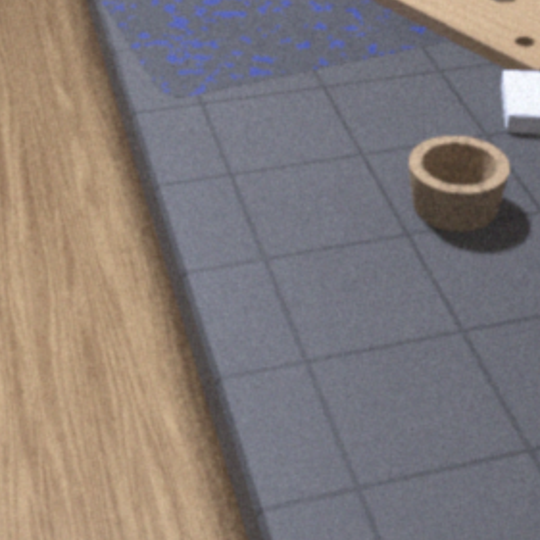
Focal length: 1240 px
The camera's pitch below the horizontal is 40°.
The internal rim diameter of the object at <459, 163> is 3.0 centimetres.
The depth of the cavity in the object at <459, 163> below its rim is 1.9 centimetres.
